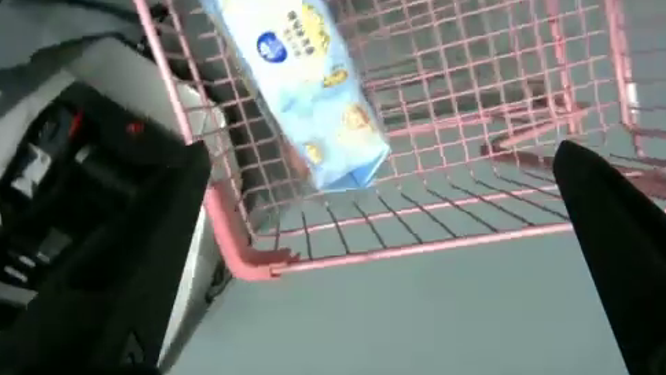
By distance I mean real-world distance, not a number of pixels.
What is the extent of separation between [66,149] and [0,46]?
335 mm

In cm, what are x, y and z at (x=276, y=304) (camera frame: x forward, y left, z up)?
(118.2, 14.7, -30.3)

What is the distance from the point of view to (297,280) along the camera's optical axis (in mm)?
1136

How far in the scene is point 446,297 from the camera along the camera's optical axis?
44.68 inches

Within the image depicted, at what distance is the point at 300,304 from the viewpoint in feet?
3.859

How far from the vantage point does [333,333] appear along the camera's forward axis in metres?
1.198

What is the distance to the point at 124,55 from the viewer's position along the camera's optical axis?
33.43 inches

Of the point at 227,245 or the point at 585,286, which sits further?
the point at 585,286

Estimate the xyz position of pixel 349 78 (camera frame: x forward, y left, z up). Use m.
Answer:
(0.343, -0.012, 0.083)

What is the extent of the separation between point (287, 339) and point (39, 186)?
693 millimetres

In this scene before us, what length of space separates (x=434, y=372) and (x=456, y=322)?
170mm

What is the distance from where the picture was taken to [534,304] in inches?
44.11

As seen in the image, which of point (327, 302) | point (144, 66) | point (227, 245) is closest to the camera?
point (227, 245)

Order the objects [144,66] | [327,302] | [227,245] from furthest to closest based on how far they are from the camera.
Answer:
[327,302], [144,66], [227,245]

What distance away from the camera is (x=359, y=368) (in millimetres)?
1232

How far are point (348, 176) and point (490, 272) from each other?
850 mm

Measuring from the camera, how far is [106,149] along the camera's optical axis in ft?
3.022

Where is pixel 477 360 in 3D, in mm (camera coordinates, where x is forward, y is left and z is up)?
(1193, -378, -457)

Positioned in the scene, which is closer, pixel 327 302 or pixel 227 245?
pixel 227 245

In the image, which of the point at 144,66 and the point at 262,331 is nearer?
the point at 144,66

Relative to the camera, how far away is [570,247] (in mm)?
1061

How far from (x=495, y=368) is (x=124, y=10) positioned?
1.258m

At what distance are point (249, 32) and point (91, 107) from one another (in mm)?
695
